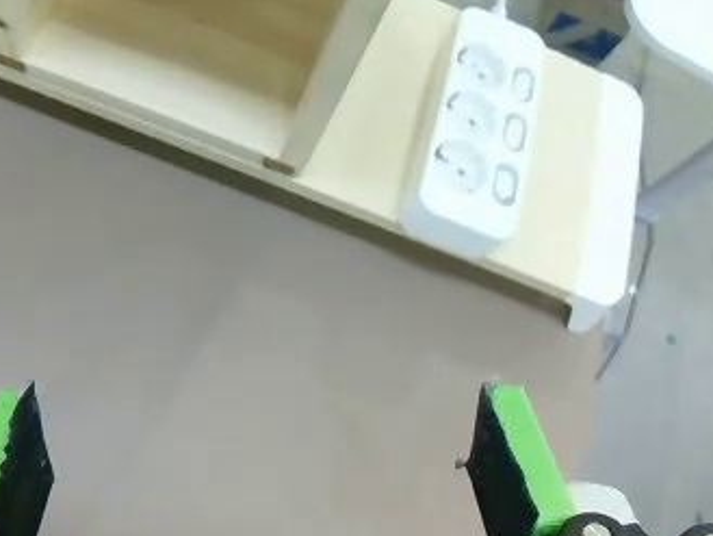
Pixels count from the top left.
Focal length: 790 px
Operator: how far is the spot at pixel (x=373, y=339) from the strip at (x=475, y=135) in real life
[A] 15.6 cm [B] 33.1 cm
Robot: [A] 15.6 cm
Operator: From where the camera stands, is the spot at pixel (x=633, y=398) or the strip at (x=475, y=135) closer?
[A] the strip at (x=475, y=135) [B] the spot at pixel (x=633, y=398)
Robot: [A] the strip at (x=475, y=135)
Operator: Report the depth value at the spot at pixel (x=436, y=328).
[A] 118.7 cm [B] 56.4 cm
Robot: [B] 56.4 cm
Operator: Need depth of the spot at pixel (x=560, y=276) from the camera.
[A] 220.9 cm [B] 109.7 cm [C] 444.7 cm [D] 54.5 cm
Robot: [D] 54.5 cm
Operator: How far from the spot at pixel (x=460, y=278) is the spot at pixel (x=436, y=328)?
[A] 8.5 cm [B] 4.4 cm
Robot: [B] 4.4 cm
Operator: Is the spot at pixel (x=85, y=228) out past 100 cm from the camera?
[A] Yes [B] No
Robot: [B] No
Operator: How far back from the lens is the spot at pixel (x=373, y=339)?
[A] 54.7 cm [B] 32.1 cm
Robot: [A] 54.7 cm
